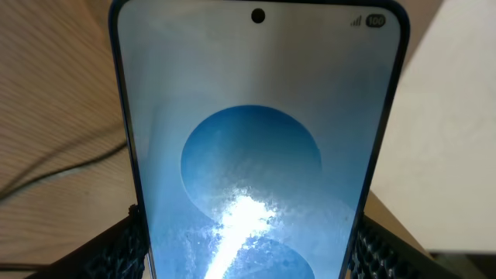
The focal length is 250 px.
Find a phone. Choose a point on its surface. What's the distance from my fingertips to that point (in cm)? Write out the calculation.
Where the fingertips would meet: at (247, 229), depth ≈ 9.5 cm
Phone: at (257, 80), depth ≈ 6.9 cm
Forward = object depth − fingertip depth = 6.9 − 9.5 = -2.6 cm
Right of the fingertips ≈ 0.3 cm
Down from the fingertips ≈ -5.0 cm
Straight-line distance = √(forward² + right² + down²) = √((-2.6)² + 0.3² + (-5.0)²) = 5.6 cm
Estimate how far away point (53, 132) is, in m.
0.163
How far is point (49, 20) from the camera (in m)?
0.117
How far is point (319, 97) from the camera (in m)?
0.070
